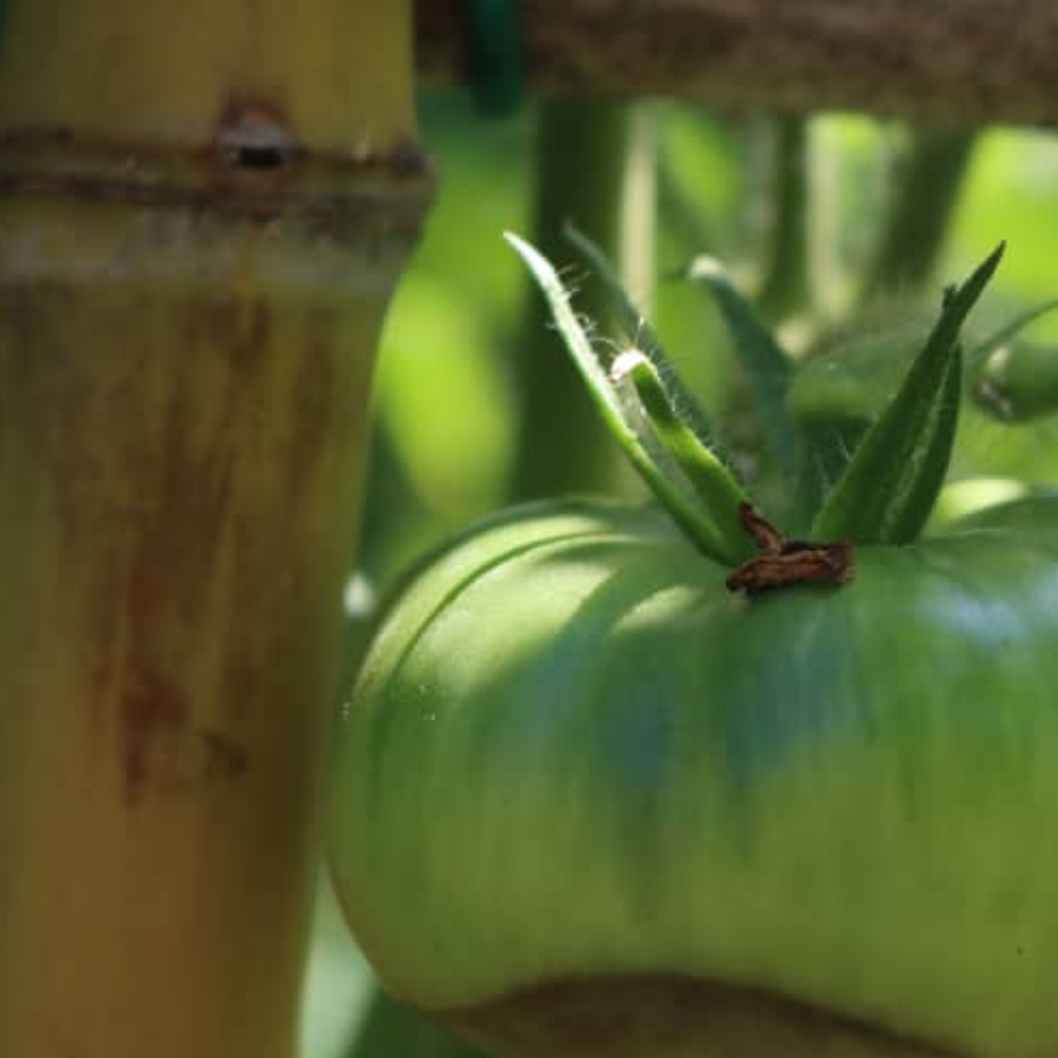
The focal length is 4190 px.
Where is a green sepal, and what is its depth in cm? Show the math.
Position in the image: (617, 418)
Edges: (506, 234), (724, 564)
Size in the image = √((724 − 506)² + (564 − 234)²) = 396 px
Physical size ≈ 2.7 cm
Distance from the camera = focal length × physical size ÷ size in the image = 4190 × 2.7 ÷ 396 = 28.6 cm
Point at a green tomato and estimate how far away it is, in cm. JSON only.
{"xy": [829, 804], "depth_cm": 27.8}
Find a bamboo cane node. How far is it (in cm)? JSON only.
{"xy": [213, 172], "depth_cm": 30.9}
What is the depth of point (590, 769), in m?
0.28
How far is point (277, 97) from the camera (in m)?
0.31
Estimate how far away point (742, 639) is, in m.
0.29
